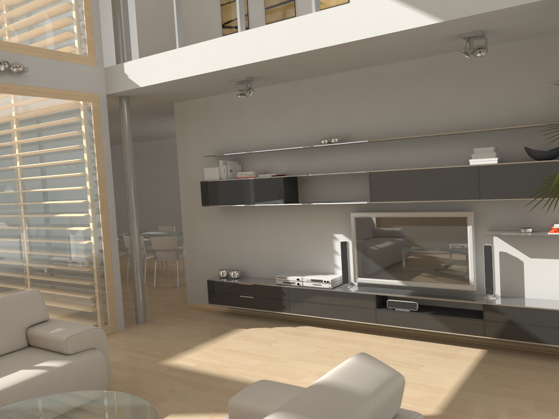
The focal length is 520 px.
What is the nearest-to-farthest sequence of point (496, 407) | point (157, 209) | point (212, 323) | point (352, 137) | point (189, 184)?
1. point (496, 407)
2. point (352, 137)
3. point (212, 323)
4. point (189, 184)
5. point (157, 209)

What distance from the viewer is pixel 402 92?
5.07m

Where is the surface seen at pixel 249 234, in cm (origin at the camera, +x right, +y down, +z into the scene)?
(-36, 31, 628)

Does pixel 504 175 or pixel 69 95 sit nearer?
pixel 504 175

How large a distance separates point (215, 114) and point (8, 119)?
2.35 metres

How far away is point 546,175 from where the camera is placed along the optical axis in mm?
4161

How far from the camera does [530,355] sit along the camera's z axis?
448cm

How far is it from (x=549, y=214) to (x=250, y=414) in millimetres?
3254

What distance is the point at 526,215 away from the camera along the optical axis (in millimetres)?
4545

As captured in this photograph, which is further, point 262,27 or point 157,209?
point 157,209

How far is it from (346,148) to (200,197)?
2.17 meters

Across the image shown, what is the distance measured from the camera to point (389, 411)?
216cm

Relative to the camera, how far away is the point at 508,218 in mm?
4630

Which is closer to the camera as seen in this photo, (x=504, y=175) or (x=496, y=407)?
(x=496, y=407)

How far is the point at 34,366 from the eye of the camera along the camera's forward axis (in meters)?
3.67

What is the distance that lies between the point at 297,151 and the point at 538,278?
272 cm

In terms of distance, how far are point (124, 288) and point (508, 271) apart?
5.94 m

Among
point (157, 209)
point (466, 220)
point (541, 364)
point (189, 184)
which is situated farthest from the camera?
point (157, 209)

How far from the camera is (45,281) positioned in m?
5.23

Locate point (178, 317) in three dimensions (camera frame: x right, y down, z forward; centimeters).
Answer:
(-124, 133, 640)

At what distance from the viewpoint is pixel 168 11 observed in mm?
6712

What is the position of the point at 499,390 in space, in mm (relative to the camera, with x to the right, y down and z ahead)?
(1615, 1328, 3834)

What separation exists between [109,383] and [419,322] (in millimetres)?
2816
